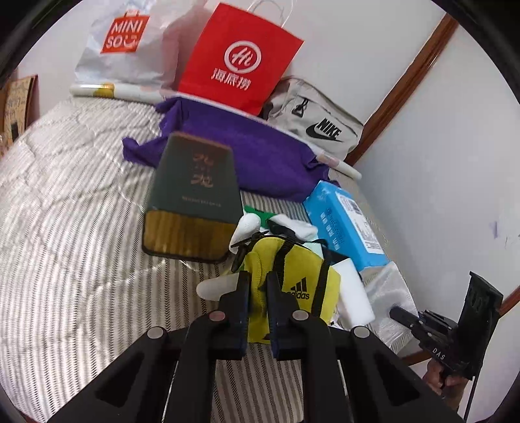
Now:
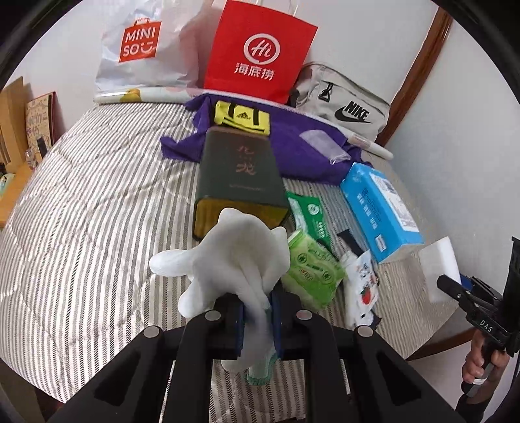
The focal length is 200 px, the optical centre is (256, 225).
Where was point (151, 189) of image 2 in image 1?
[107, 193]
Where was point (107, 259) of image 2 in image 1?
[56, 266]
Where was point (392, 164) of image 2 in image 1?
[359, 184]
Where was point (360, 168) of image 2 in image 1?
[326, 187]
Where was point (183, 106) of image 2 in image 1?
[153, 108]
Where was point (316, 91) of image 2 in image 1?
[290, 106]
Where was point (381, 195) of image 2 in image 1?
[346, 215]
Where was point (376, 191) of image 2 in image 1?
[340, 211]
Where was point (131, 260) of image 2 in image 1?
[79, 269]
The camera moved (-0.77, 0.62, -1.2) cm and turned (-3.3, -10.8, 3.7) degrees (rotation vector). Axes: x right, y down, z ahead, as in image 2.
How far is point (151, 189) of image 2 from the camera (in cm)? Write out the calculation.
Same point in image 1: (107, 193)
Lens distortion: too large to triangulate
Estimated depth ≈ 20.8 cm
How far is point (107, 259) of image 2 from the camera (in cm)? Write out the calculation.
Same point in image 1: (56, 266)
Lens distortion: too large to triangulate
Estimated depth ≈ 14.6 cm
